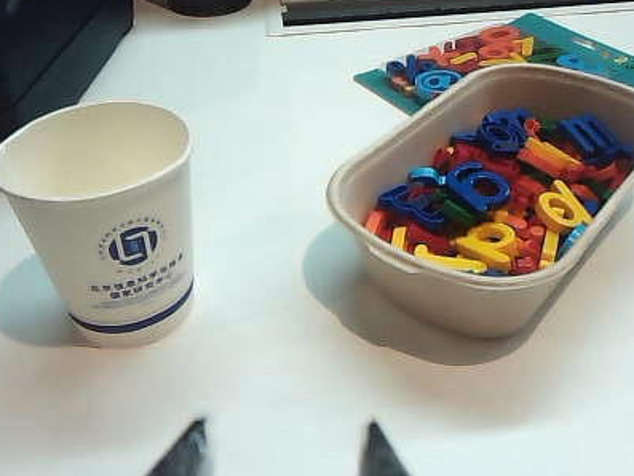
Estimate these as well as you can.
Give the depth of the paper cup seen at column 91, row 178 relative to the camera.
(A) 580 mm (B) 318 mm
B
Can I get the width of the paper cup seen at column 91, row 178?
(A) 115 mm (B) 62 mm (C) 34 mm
B
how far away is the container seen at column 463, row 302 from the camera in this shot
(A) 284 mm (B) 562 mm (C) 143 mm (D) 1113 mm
A
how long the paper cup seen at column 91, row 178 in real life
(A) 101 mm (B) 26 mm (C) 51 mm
A
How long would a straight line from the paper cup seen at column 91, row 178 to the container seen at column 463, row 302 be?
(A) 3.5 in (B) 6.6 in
B
